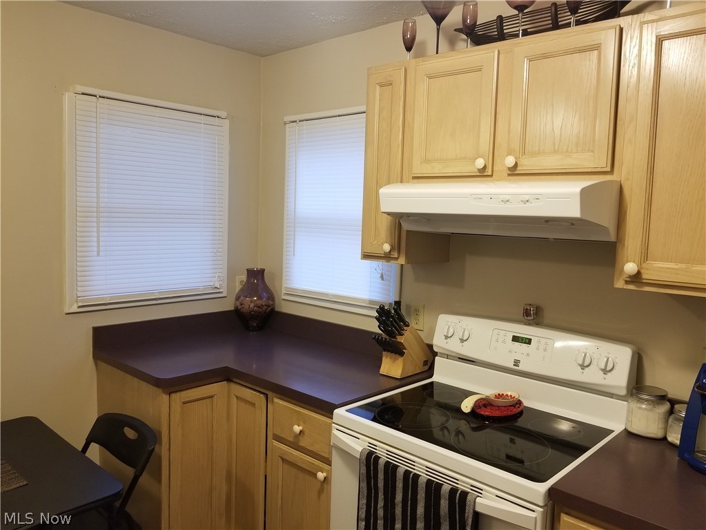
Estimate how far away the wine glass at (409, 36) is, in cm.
213.5
